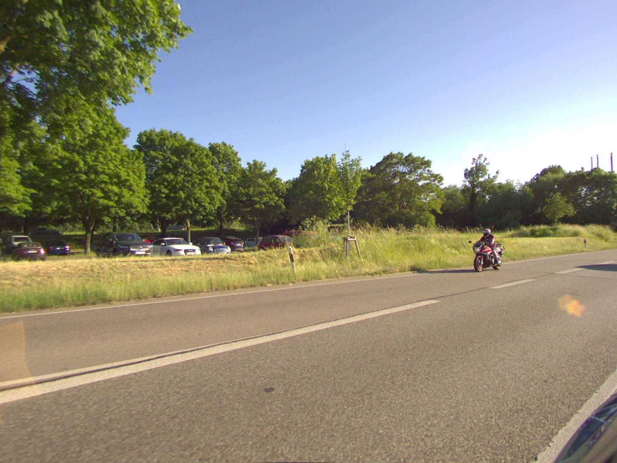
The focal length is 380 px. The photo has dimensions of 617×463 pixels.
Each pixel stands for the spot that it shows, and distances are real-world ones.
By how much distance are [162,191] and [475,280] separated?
30.6m

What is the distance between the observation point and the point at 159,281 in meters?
10.6

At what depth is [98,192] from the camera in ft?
115

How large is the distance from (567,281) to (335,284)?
7.01m

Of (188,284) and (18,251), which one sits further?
(18,251)

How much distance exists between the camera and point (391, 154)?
6703 centimetres

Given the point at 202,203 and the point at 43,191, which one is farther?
the point at 202,203

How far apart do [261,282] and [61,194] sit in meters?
29.9

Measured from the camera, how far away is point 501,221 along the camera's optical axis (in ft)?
257

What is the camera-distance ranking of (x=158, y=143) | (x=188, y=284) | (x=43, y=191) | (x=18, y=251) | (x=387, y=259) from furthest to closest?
(x=158, y=143) > (x=43, y=191) > (x=18, y=251) > (x=387, y=259) > (x=188, y=284)

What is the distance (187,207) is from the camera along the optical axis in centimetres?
3646

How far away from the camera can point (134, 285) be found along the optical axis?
9.28 meters

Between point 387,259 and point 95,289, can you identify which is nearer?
point 95,289

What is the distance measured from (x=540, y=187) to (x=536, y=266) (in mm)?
73075

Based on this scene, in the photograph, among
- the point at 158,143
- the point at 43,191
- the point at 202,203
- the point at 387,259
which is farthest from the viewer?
the point at 158,143

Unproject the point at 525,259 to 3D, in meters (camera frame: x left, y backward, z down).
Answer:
(-11.79, -21.29, 1.44)

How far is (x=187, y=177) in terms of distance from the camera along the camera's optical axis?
36.7 meters

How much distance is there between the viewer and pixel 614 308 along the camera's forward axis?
25.0 feet

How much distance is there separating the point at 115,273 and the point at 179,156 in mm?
29977

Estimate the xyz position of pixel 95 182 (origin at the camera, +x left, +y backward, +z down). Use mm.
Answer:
(17162, -30124, -3813)

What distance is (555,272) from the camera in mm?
14143

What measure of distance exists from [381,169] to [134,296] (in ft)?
201

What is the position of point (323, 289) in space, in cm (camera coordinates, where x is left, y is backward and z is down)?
(-39, -1018, 147)
